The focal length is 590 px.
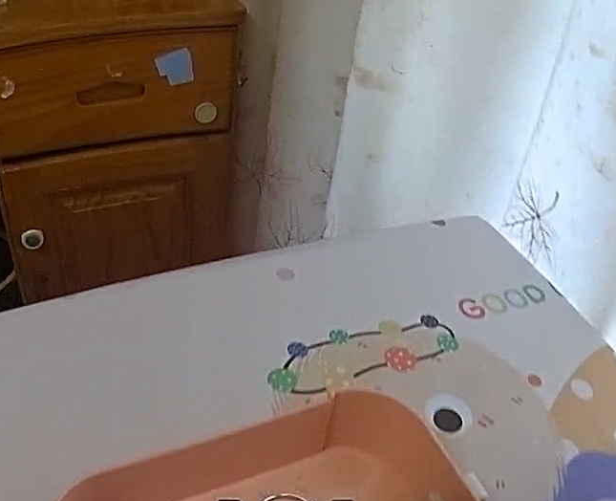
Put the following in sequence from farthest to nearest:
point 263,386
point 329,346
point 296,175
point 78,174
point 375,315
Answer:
1. point 78,174
2. point 296,175
3. point 375,315
4. point 329,346
5. point 263,386

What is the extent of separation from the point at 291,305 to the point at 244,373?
0.222 ft

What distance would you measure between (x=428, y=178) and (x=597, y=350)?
22.2 cm

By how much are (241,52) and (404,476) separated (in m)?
0.69

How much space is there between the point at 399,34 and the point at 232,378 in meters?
0.31

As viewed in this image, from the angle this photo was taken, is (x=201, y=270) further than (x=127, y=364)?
Yes

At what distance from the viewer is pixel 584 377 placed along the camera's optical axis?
1.223 feet

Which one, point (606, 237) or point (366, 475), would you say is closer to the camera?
point (366, 475)

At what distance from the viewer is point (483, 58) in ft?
1.55

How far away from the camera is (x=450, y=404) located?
338 millimetres

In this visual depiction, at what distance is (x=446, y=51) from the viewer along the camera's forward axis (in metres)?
0.47

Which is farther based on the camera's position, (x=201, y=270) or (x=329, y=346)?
(x=201, y=270)

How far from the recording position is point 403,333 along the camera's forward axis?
0.38 meters

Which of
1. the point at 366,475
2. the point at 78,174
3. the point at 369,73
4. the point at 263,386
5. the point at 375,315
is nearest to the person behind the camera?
the point at 366,475

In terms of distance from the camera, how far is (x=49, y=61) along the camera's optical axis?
26.27 inches

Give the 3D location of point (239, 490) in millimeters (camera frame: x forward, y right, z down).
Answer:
(273, -34, 118)

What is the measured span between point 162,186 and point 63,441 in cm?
60.2

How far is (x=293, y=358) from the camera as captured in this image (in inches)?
13.86

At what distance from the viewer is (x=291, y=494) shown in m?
0.28

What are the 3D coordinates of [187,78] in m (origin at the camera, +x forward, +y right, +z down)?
(0.764, -0.159, -0.236)

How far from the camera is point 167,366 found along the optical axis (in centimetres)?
33.4

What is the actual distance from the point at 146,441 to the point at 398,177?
33.8 cm

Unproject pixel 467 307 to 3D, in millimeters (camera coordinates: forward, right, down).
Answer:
(412, 115, 39)
